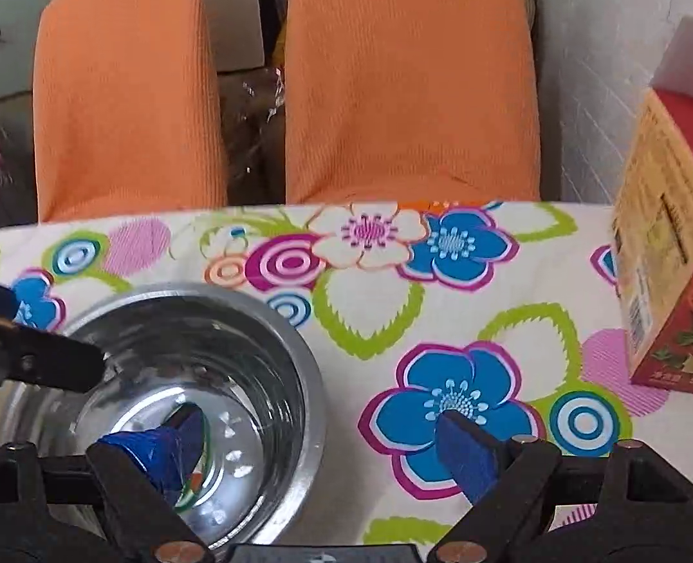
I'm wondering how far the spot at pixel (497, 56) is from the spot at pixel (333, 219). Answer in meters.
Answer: ~0.485 meters
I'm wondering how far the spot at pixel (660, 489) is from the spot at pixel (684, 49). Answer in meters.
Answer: ~0.217 meters
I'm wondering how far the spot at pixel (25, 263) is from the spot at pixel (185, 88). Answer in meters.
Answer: ~0.415 meters
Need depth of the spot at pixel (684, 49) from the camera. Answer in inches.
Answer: That's 6.8 inches.
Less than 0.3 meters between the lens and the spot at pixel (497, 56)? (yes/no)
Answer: no
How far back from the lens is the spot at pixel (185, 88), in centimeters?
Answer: I'd say 62.4 centimeters.
